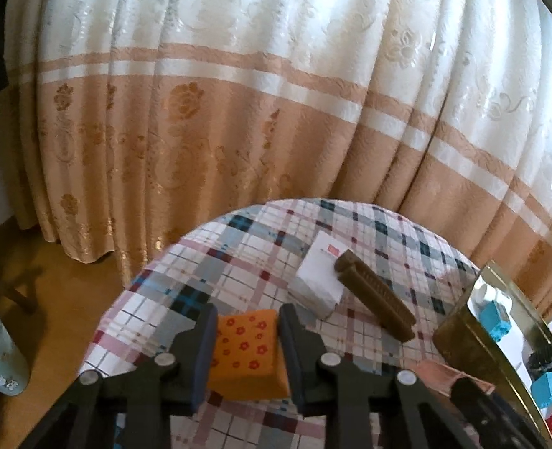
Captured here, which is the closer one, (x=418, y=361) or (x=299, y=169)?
(x=418, y=361)

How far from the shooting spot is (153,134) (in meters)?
0.443

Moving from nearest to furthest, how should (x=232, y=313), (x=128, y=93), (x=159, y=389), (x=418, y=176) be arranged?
(x=159, y=389) → (x=232, y=313) → (x=418, y=176) → (x=128, y=93)

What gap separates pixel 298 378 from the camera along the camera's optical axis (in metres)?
0.071

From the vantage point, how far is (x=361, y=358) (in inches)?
6.66

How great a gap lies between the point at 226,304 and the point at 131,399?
0.400ft

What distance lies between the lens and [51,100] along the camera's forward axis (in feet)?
1.416

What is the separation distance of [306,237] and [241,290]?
105 millimetres

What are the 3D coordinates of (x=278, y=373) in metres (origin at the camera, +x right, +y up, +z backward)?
(0.002, -0.061, -0.093)

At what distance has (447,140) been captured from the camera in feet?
1.114

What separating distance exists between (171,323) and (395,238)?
299mm

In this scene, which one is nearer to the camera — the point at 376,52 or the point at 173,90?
the point at 376,52

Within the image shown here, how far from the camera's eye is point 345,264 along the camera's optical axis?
0.194 meters

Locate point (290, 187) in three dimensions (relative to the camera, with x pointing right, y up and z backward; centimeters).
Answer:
(2.9, 7.5, -51.8)

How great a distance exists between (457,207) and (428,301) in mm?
248

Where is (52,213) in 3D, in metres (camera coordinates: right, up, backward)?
(-0.746, 0.059, -0.621)

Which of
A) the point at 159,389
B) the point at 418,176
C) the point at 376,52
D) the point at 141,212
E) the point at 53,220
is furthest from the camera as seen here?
the point at 53,220

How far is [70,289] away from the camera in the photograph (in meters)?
0.668

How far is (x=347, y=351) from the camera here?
0.172m

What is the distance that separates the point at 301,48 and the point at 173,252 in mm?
419

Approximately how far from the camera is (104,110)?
51.4cm

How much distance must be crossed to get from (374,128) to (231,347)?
40.8cm

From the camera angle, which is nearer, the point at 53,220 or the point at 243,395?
the point at 243,395
